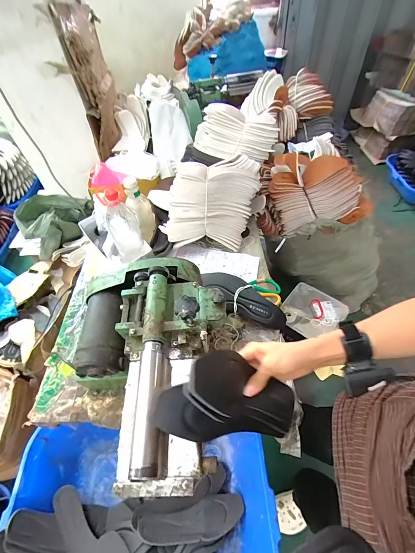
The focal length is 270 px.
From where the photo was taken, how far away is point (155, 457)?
1.165ft

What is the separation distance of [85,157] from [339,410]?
1.183 meters

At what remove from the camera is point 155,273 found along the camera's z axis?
1.694 feet

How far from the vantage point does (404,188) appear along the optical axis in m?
1.829

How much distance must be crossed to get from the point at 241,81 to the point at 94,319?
112.8cm

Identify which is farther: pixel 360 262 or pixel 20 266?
pixel 20 266

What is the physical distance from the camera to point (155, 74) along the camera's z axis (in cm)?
220.5

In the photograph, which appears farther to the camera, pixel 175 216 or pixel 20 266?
pixel 20 266

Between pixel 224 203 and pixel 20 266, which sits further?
pixel 20 266

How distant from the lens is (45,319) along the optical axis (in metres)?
1.173

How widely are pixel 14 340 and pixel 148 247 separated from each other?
73.3 cm

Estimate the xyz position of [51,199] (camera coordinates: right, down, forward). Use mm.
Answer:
(-706, -348, 1226)

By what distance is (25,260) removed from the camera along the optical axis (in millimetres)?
1768

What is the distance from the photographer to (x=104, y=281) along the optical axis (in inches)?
22.98

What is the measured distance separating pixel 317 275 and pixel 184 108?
942 millimetres

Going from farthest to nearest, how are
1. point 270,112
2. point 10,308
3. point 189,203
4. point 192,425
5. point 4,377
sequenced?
point 10,308 > point 4,377 > point 270,112 > point 189,203 > point 192,425

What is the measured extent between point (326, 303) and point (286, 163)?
1.991 feet

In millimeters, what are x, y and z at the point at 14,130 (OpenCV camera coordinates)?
(-713, -538, 1001)

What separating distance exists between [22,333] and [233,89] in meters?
1.352

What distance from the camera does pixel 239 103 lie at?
124.4 cm

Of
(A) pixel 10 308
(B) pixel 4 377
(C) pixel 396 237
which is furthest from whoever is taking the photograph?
(C) pixel 396 237

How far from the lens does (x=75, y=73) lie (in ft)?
2.992

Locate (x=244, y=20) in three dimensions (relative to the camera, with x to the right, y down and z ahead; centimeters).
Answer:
(24.0, -166.9, 176.3)
